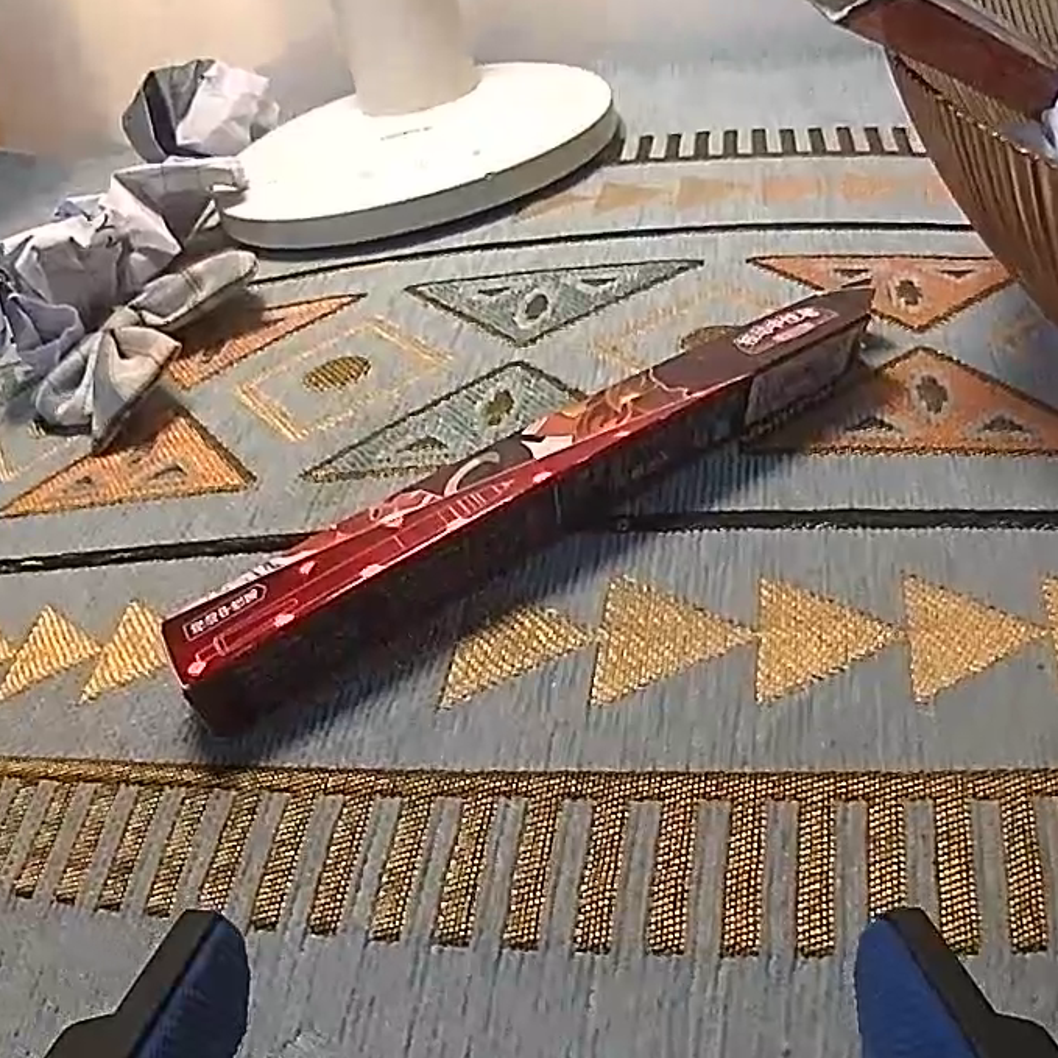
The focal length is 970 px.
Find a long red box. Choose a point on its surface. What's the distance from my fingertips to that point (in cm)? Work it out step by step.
Where the fingertips would meet: at (554, 936), depth ~ 12.9 cm
Long red box: at (535, 513), depth ~ 18.1 cm
Forward = object depth - fingertip depth = 18.1 - 12.9 = 5.2 cm
Right of the fingertips ~ -0.3 cm
Down from the fingertips ~ -6.6 cm
Distance = sqrt(forward**2 + right**2 + down**2) = sqrt(5.2**2 + (-0.3)**2 + (-6.6)**2) = 8.4 cm
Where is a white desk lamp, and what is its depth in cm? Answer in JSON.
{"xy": [412, 111], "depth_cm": 34.3}
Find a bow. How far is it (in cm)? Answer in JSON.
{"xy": [130, 343], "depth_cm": 24.5}
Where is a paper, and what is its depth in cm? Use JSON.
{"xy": [66, 267], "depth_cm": 25.4}
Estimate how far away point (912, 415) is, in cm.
19.9
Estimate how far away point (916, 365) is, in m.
0.210
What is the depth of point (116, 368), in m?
0.242
